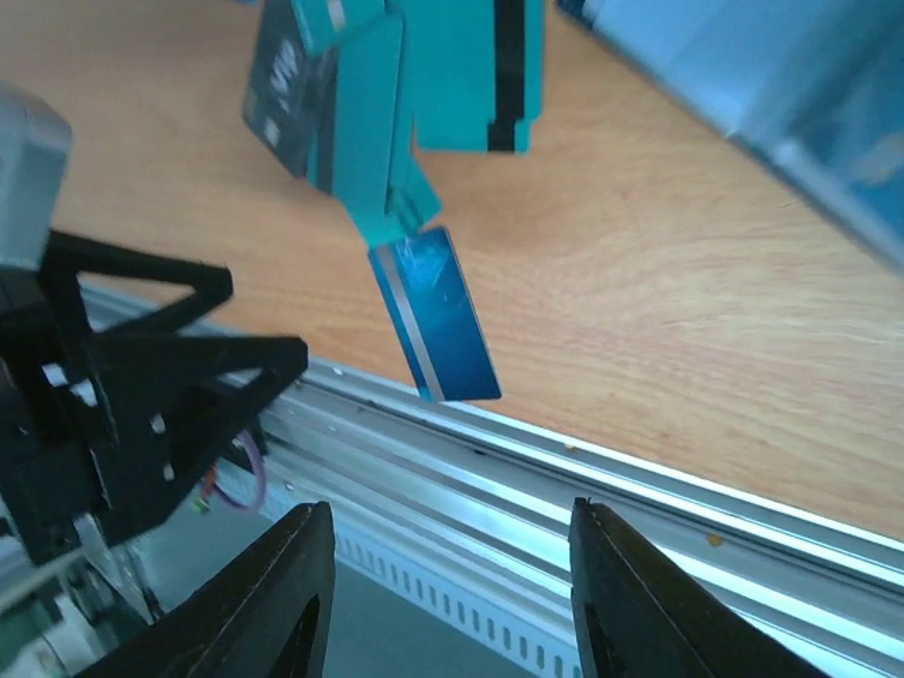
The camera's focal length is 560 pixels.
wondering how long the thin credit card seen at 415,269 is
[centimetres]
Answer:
8.4 centimetres
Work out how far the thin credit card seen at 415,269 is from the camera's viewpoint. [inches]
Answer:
10.4 inches
